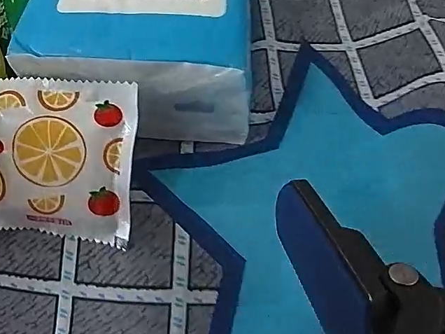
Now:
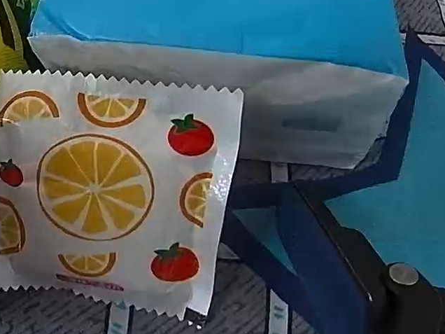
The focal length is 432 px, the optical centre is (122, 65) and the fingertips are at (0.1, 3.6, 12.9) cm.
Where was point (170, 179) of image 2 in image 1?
[96, 143]
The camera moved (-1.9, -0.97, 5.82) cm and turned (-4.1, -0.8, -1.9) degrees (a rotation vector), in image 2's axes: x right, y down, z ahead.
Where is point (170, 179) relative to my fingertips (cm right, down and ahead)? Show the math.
Same point in image 1: (96, 143)
Lens distortion: small
Corrected for the turn = (96, 143) rotated by (4.1, 0.8, 1.9) degrees = (100, 111)
Parallax in x = 100 - 170 = -70 px
Pixels from centre = 100 - 122 = -22 px
Depth = (focal length × move right - pixels from centre × move ahead) / parallax = (432 × (-1.9) - (-22) × 5.82) / (-70) = (-820.8 - (-128.04)) / (-70) = -692.76 / (-70) = 9.9 cm
Right of the camera = (x - centre x) × depth / focal length = (170 - 122) × 9.9 / 432 = 1.1 cm
Down from the camera = (y - centre y) × depth / focal length = (179 - 65) × 9.9 / 432 = 2.6 cm
Offset = (right, down, depth) - fingertips = (1.1, 2.6, 9.9) - (0.1, 3.6, 12.9) = (1.0, -1.0, -3.0) cm
Between the fingers? maybe
